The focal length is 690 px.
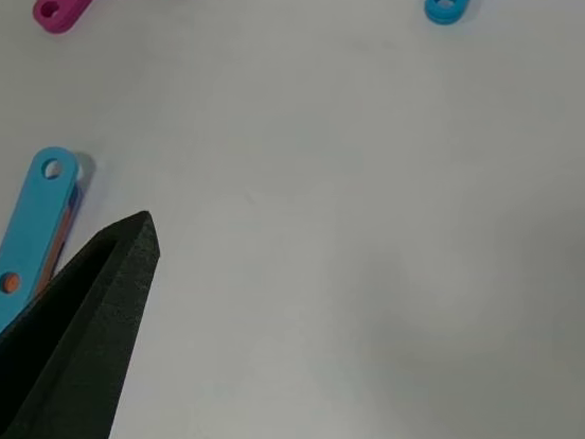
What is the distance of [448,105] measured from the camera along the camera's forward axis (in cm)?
29.1

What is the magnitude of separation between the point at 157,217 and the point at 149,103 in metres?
0.06

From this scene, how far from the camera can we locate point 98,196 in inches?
12.12

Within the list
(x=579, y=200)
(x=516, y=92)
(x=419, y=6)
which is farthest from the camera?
(x=419, y=6)

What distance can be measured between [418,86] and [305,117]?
5.0 centimetres

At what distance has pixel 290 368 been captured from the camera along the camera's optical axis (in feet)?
0.88

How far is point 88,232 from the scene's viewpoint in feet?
0.99

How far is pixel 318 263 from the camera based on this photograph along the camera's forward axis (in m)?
0.28

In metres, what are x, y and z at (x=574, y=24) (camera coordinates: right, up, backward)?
(0.123, 0.085, -0.293)

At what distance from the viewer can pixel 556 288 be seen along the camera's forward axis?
25.7cm

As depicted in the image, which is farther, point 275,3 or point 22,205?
point 275,3

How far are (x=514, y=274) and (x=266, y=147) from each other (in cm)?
11.7

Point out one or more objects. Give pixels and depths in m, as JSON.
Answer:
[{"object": "blue strip", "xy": [23, 248], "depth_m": 0.293}]

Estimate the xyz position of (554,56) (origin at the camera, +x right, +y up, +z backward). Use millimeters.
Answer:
(113, 70, -290)

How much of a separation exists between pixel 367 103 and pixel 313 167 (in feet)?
0.12

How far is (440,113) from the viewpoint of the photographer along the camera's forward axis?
0.954 feet

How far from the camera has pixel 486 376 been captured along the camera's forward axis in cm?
25.1

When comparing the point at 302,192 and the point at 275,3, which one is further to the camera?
the point at 275,3
